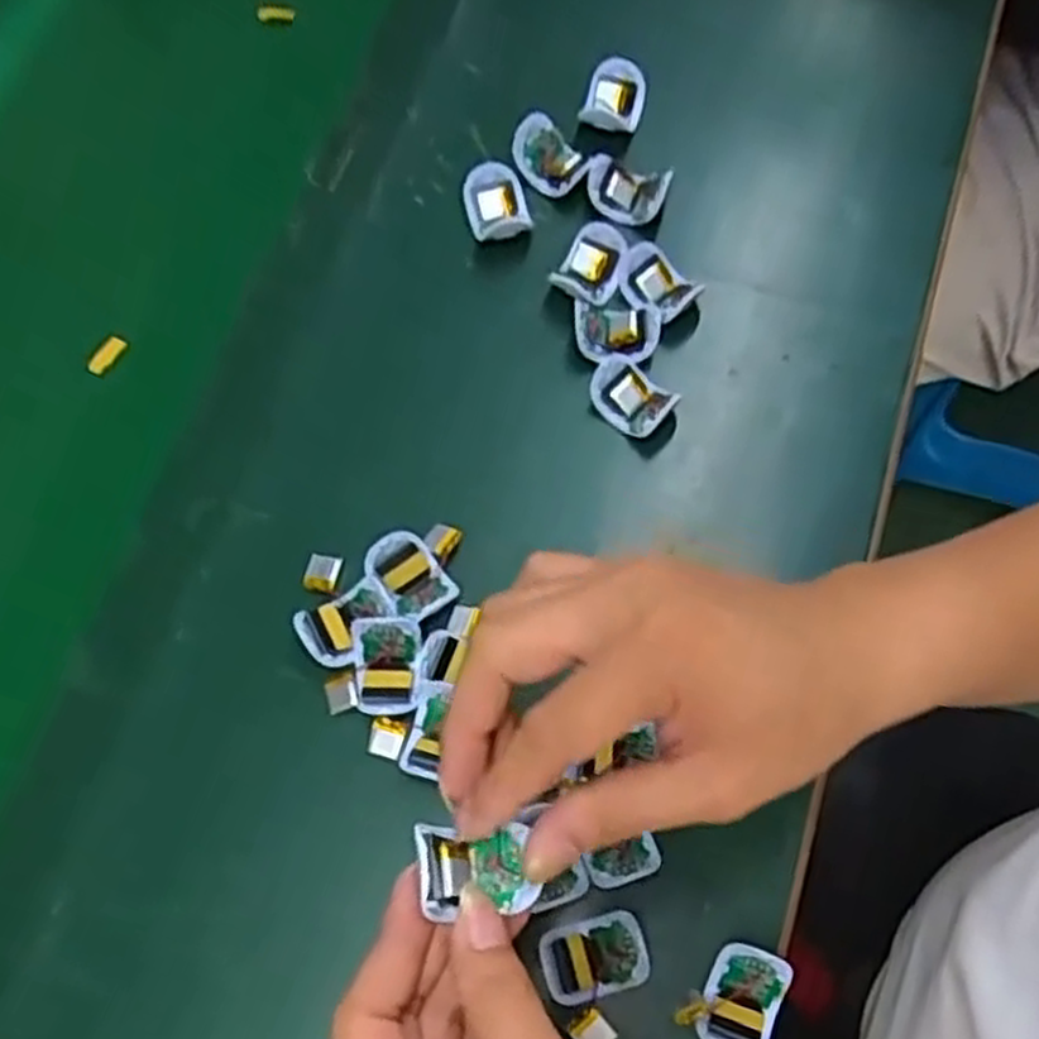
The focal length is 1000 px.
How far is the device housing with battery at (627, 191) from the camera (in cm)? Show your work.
Edge pixels: (583, 183), (664, 205)
True size ≈ 4.5 cm
Size in pixels = √((664 − 583)² + (205 − 183)²) = 84 px
Distance from the camera = focal length × true size / size in pixels = 1000 × 4.5 / 84 = 53.6 cm
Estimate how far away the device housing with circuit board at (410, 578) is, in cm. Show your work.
Edge pixels: (362, 583), (457, 583)
True size ≈ 4.3 cm
Size in pixels = 457 − 362 = 95 px
Distance from the camera = focal length × true size / size in pixels = 1000 × 4.3 / 95 = 45.3 cm
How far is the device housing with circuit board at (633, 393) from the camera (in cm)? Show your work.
Edge pixels: (593, 371), (665, 429)
True size ≈ 4.6 cm
Size in pixels = √((665 − 593)² + (429 − 371)²) = 92 px
Distance from the camera = focal length × true size / size in pixels = 1000 × 4.6 / 92 = 50.0 cm
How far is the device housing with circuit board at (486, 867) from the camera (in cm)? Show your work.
Edge pixels: (418, 886), (542, 886)
True size ≈ 3.9 cm
Size in pixels = 542 − 418 = 124 px
Distance from the camera = focal length × true size / size in pixels = 1000 × 3.9 / 124 = 31.5 cm
